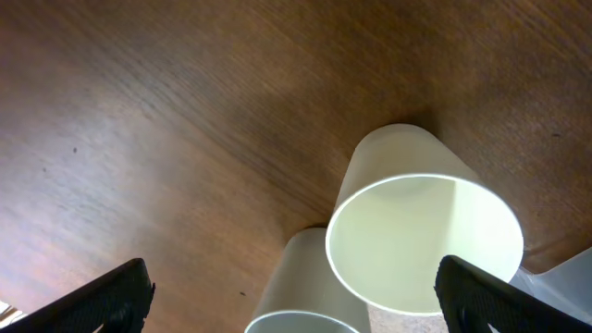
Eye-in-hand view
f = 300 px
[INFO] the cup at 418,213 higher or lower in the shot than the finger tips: higher
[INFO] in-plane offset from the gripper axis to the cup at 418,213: right: 76 mm and down: 36 mm
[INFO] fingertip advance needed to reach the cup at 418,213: 85 mm
